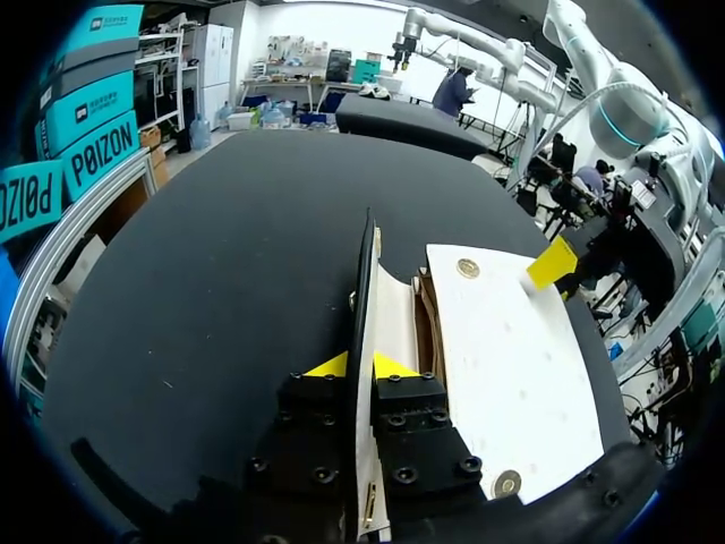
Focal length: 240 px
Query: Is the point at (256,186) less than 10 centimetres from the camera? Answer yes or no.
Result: no
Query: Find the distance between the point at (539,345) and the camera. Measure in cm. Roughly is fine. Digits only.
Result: 13
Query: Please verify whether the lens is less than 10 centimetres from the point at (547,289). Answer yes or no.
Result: no
